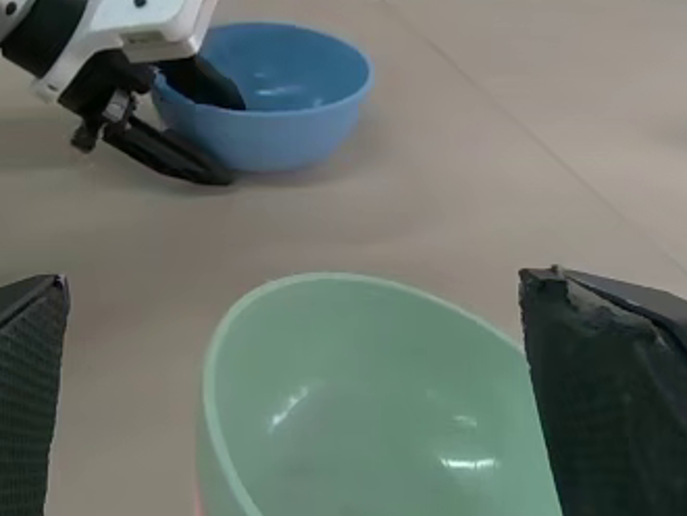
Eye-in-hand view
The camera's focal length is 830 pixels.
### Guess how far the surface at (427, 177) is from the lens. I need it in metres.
0.467 metres

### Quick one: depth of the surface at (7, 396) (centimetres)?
7.5 centimetres

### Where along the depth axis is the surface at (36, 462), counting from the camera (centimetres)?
8.5 centimetres

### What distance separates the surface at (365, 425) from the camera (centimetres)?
27.6 centimetres

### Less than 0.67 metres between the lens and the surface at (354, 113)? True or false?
true

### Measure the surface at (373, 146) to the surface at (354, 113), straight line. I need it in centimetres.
6.0 centimetres

